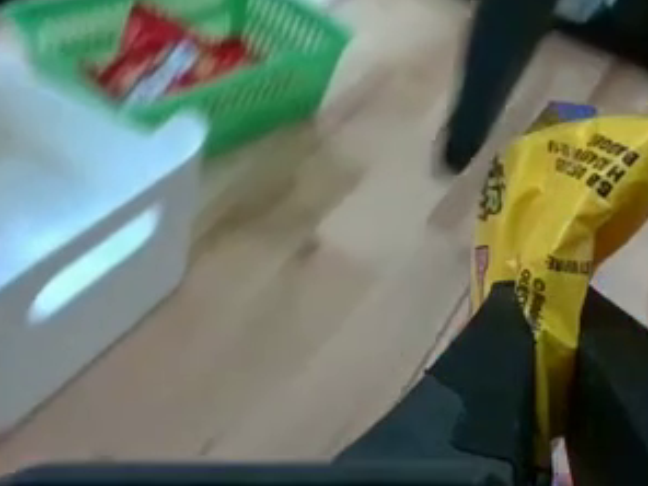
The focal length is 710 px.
* **z offset the surface at <329, 117> from the surface at <515, 250>:** 14.3 inches
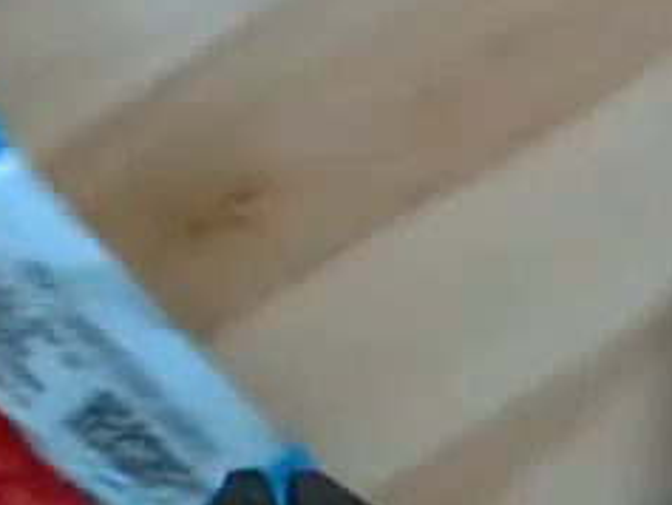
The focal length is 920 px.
* **z offset the surface at <290, 242> from the surface at <66, 236>:** 1.1 inches
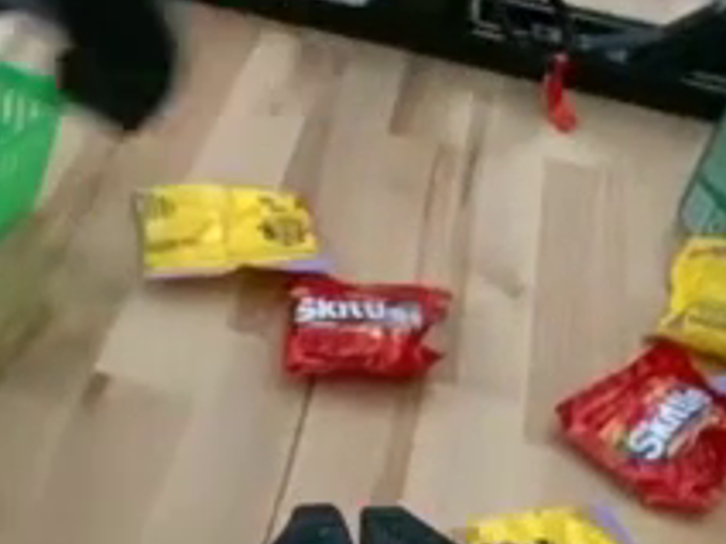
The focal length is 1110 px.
* **z offset the surface at <683, 210> from the surface at <666, 514>:** 5.8 inches
